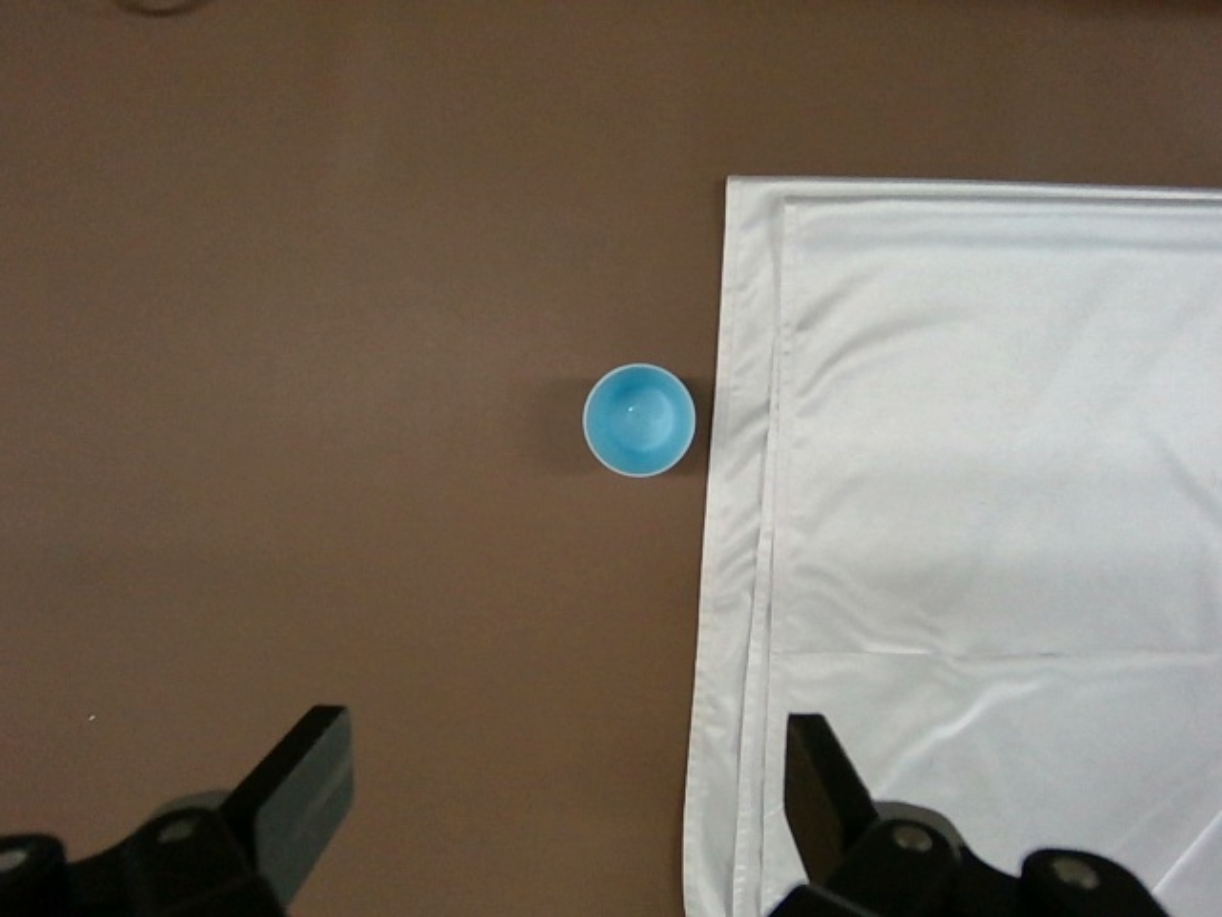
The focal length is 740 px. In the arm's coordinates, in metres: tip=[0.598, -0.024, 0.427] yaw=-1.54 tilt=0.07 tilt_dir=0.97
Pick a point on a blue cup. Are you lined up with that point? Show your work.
Blue cup: pixel (638, 419)
Going straight down, the gripper lands at: (636, 519)
Offset right in the image ≈ 0.003 m
Offset up in the image ≈ 0.080 m
Image right, in the arm's axes = (cos(yaw), sin(yaw)) = (cos(-1.54), sin(-1.54)) = (0.031, -1.000)
Image up, in the arm's axes = (-sin(yaw), cos(yaw)) = (1.000, 0.031)
Move = offset right * image right + offset up * image up = 0.003 * (0.031, -1.000) + 0.080 * (1.000, 0.031) = (0.080, -0.001) m
Target = tip + move = (0.598, -0.024) + (0.080, -0.001) = (0.678, -0.025) m
Length of the move = sqrt(0.080^2 + (-0.001)^2) = 0.080 m
Lined up (within 0.02 m)? 0.080 >= 0.02, so no
